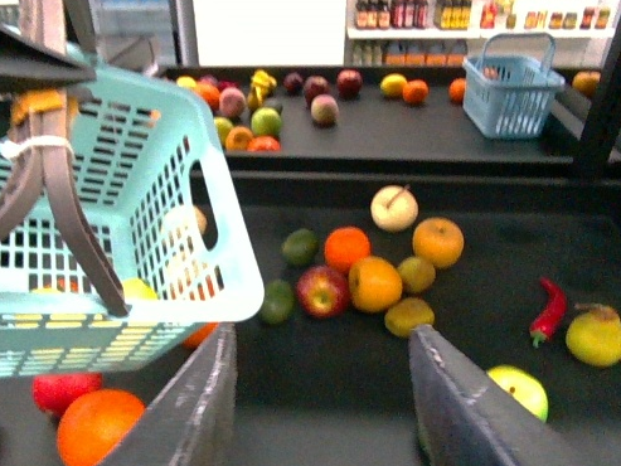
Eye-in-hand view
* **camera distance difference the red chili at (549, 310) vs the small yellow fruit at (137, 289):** 10 in
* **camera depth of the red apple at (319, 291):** 29 in
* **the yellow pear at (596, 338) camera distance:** 27 in
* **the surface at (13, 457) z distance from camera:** 22 in
